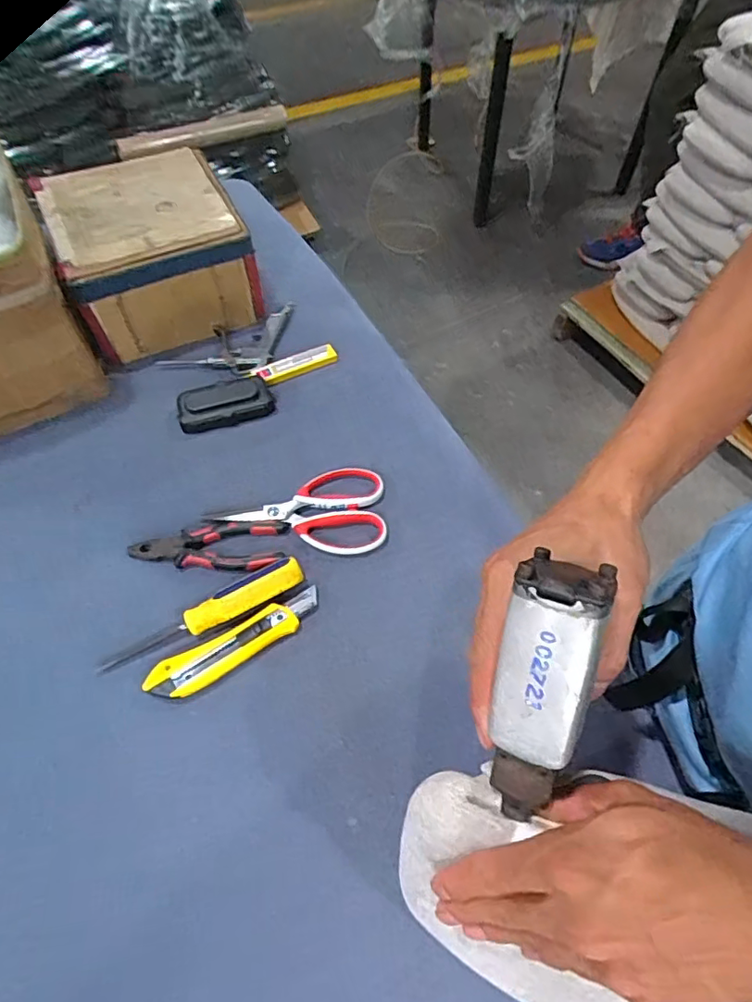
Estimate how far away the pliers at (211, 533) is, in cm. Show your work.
Opposite edges: (127, 552), (284, 554)
Physical span across the view ≈ 15.8 cm
Span in pixels = √((284 − 127)² + (554 − 552)²) = 157 px
Focal length ≈ 550 px
Distance from the camera = focal length × physical span / span in pixels = 550 × 15.8 / 157 = 55.4 cm
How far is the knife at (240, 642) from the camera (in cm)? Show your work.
Opposite edges: (142, 691), (318, 600)
Physical span across the view ≈ 17.9 cm
Span in pixels = √((318 − 142)² + (691 − 600)²) = 198 px
Distance from the camera = focal length × physical span / span in pixels = 550 × 17.9 / 198 = 49.7 cm
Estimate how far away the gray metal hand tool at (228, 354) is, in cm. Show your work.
Opposite edges: (156, 366), (294, 309)
Physical span across the view ≈ 19.5 cm
Span in pixels = √((294 − 156)² + (366 − 309)²) = 149 px
Distance from the camera = focal length × physical span / span in pixels = 550 × 19.5 / 149 = 72.0 cm
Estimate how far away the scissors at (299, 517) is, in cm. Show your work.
Opposite edges: (211, 518), (384, 519)
Physical span across the view ≈ 18.0 cm
Span in pixels = √((384 − 211)² + (519 − 518)²) = 173 px
Distance from the camera = focal length × physical span / span in pixels = 550 × 18.0 / 173 = 57.2 cm
